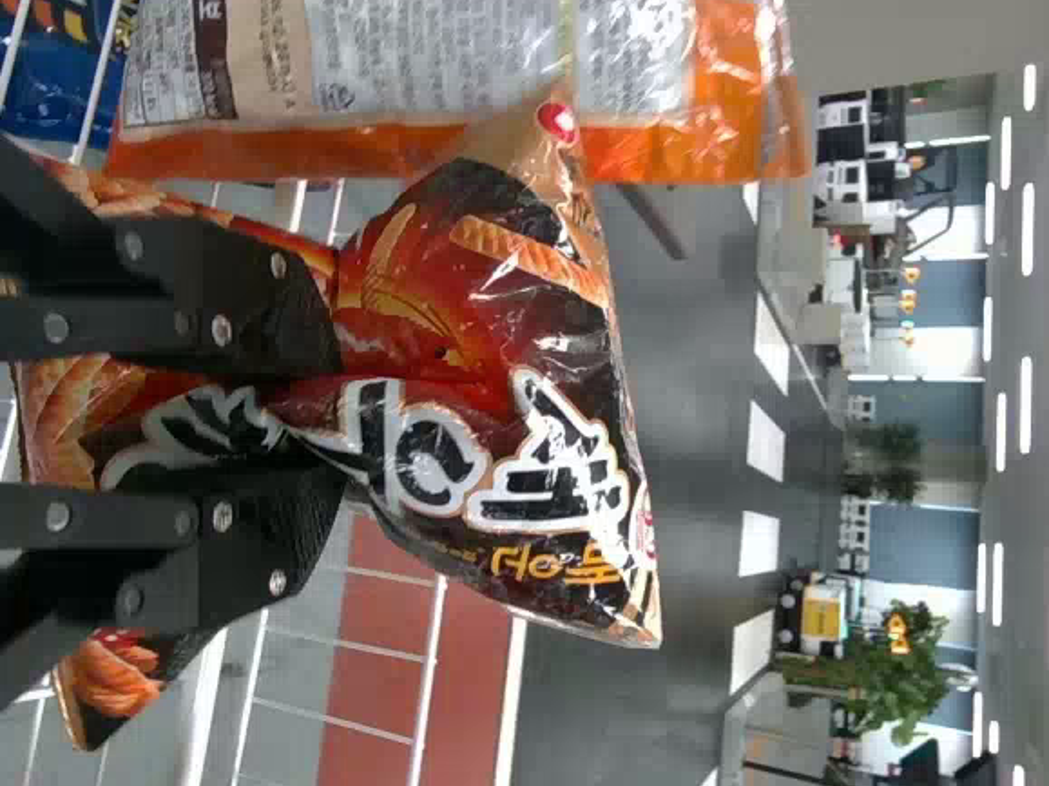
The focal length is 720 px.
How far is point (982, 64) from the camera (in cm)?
193.9
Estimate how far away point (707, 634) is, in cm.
460.7
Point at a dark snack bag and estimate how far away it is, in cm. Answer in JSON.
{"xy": [477, 410], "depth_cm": 14.5}
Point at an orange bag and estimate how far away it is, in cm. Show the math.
Pixel: (292, 84)
Edges: (124, 86), (796, 86)
Size in pixels = 796 - 124 = 672 px
True size ≈ 20.2 cm
Distance = focal length * true size / size in pixels = 720 * 20.2 / 672 = 21.6 cm
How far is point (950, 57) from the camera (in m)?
1.93
